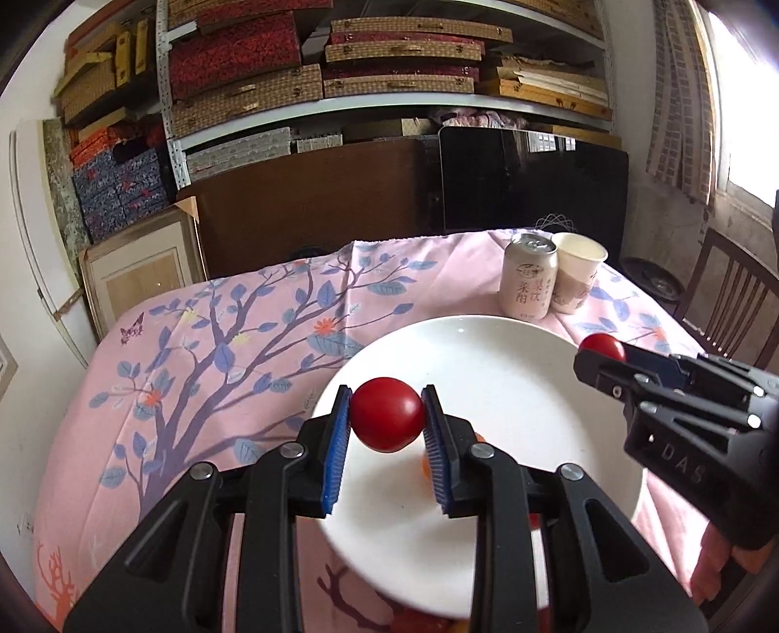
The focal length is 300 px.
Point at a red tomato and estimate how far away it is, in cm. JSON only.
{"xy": [385, 409], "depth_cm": 10.4}
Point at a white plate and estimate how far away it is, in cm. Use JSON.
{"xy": [501, 374], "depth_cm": 25.9}
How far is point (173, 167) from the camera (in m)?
0.769
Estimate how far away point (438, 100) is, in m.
0.836
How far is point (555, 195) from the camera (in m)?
0.961
